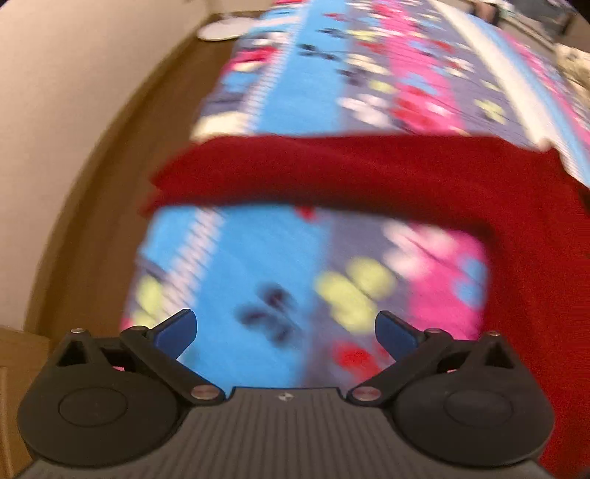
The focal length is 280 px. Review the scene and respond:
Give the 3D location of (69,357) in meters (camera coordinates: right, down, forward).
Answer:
(-0.076, 0.039, 0.067)

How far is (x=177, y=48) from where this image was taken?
4.022 ft

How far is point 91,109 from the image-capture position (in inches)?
32.43

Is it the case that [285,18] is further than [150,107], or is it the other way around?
[150,107]

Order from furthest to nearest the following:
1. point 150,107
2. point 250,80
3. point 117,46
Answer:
point 150,107
point 117,46
point 250,80

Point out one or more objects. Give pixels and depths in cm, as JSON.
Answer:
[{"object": "bedspread", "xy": [257, 258], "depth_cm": 27.6}]

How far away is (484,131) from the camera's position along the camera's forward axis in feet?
1.25

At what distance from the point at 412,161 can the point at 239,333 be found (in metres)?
0.29

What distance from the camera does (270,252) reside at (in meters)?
0.28

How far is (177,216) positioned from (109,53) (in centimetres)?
114.7

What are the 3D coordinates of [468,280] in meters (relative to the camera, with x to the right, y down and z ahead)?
(0.210, 0.040, 0.267)

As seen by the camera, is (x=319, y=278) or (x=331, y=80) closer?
(x=319, y=278)

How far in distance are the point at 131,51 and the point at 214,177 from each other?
4.071 feet

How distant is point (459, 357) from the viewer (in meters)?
0.08

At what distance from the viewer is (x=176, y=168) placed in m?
0.32

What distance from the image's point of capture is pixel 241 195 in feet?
0.96

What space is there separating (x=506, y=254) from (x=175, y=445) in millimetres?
365

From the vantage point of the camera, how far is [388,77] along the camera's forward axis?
0.42m
